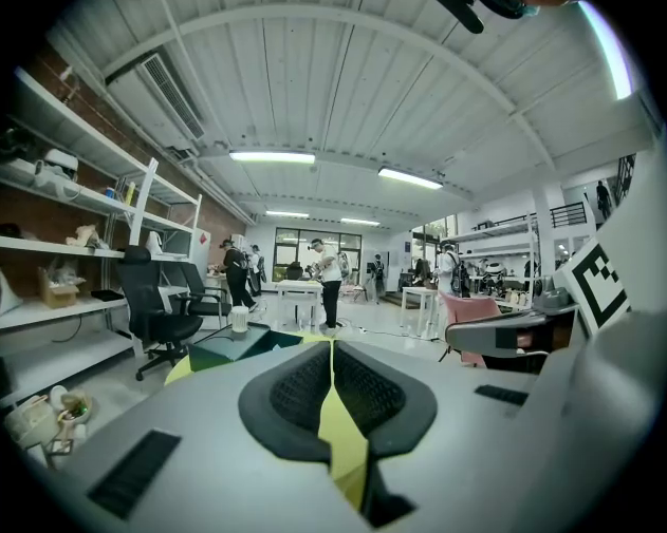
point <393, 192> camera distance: 373.2 centimetres
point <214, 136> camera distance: 177.3 centimetres
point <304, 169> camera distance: 297.4 centimetres
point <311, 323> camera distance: 302.2 centimetres
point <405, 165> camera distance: 259.6 centimetres
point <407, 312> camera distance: 413.4 centimetres
